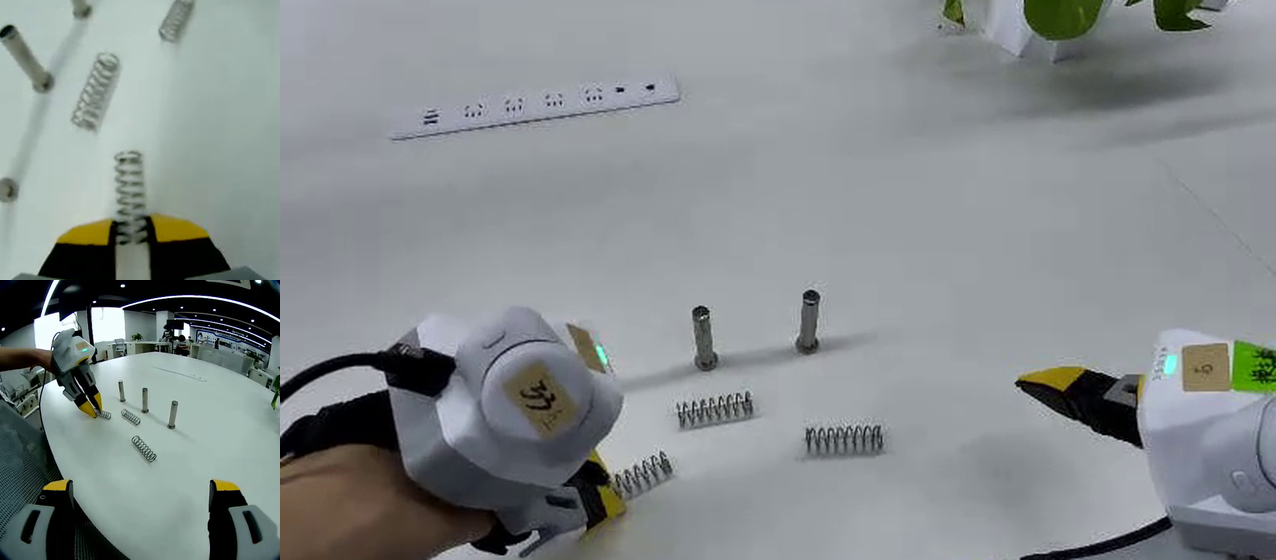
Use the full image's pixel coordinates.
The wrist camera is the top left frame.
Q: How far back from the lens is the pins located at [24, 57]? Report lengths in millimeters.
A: approx. 130 mm
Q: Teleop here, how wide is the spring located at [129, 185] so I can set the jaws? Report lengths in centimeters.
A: approx. 1.7 cm
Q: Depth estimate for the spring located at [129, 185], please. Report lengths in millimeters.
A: approx. 129 mm
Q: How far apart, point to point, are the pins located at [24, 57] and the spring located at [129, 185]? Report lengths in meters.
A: approx. 0.098 m
